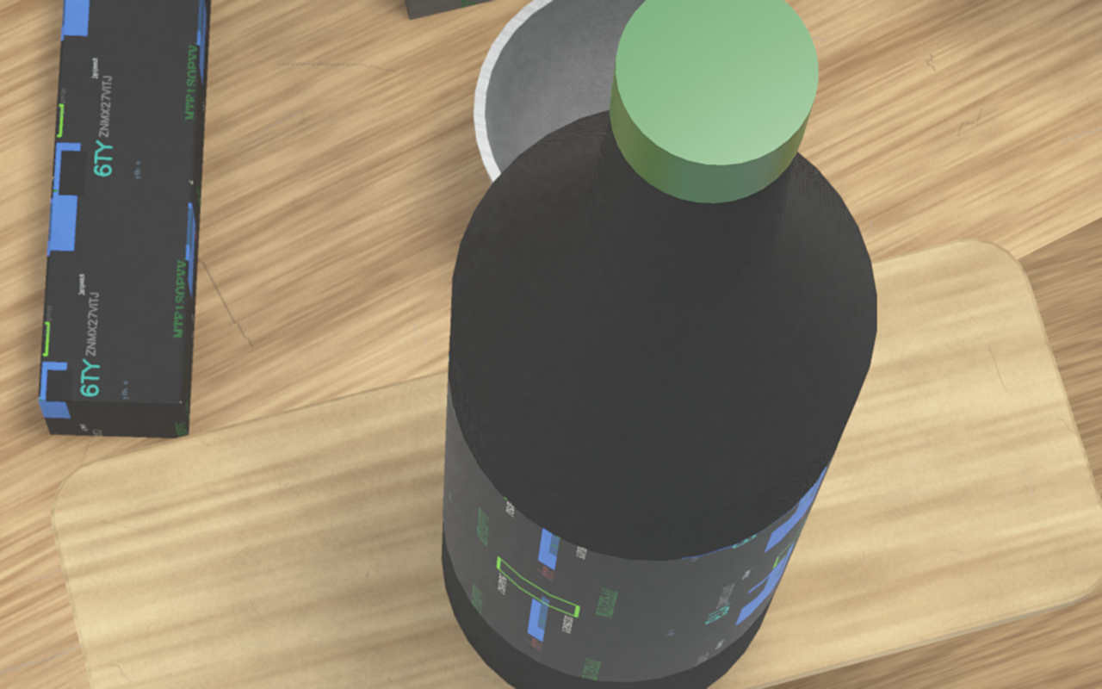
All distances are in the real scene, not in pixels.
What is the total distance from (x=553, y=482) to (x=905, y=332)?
0.221 m

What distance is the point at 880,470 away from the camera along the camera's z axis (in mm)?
835

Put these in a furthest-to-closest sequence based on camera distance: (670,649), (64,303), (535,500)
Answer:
(64,303)
(670,649)
(535,500)

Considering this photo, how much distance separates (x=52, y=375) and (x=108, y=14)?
0.111m

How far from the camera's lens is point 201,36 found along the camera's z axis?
42.56 inches

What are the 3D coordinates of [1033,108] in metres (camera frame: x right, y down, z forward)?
(0.148, -0.072, 1.119)

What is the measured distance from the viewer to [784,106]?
538 mm

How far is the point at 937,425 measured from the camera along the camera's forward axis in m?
0.839

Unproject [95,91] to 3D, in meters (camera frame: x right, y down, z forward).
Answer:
(-0.133, -0.074, 1.068)

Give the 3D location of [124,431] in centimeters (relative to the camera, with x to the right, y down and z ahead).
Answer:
(-12.5, 2.6, 107.2)

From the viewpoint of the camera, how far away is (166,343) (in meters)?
1.046

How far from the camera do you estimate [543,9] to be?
1.024m

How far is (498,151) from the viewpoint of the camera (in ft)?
3.427

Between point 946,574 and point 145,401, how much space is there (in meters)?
0.298

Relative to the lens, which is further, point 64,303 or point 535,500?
point 64,303

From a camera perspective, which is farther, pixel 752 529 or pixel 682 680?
pixel 682 680

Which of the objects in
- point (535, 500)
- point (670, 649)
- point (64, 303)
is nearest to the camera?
point (535, 500)

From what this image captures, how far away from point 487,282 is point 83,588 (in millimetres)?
218

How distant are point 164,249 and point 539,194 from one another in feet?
1.459

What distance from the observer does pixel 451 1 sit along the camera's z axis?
1113 millimetres

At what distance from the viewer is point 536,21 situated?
40.43 inches

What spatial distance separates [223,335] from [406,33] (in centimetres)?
11.1
